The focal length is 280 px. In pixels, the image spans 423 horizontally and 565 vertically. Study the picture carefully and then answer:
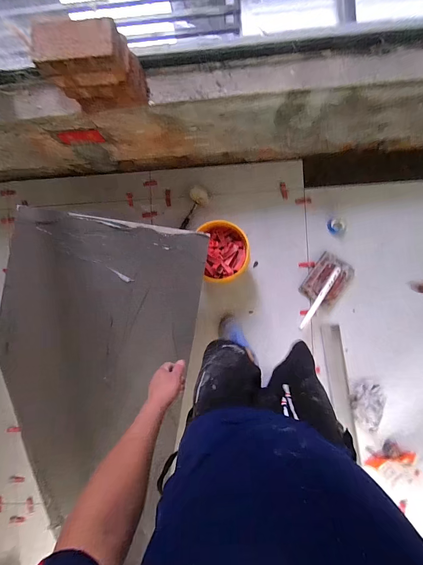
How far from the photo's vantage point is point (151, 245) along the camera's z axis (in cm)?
100.6

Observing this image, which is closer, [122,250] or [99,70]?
[99,70]

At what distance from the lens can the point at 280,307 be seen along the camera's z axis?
1.345 m

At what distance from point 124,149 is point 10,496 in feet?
5.884

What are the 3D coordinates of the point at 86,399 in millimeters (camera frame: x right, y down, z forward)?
(-445, 417, 997)

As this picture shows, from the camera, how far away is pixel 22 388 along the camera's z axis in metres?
1.009

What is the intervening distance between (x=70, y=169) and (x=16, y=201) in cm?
49.5

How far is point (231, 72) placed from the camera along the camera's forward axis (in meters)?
0.873

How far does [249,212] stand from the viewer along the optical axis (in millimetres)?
1385

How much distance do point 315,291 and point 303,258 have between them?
16.6 centimetres

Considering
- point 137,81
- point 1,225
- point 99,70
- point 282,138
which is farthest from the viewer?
point 1,225

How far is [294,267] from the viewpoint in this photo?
1.336 meters

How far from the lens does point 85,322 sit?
3.314 feet

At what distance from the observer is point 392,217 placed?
1338mm

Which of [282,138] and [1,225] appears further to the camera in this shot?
[1,225]

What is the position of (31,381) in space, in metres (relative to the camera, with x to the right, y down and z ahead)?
(-0.650, 0.358, 1.008)

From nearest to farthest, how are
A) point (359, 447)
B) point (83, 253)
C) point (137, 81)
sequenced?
point (137, 81) → point (83, 253) → point (359, 447)

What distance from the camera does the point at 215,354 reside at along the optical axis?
0.817 metres

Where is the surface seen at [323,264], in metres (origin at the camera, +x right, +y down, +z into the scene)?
(0.504, -0.082, 1.258)

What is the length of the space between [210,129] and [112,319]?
0.780 m

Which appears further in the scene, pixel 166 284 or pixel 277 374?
pixel 166 284

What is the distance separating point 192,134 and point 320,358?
3.650ft

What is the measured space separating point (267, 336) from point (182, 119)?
98.1 centimetres
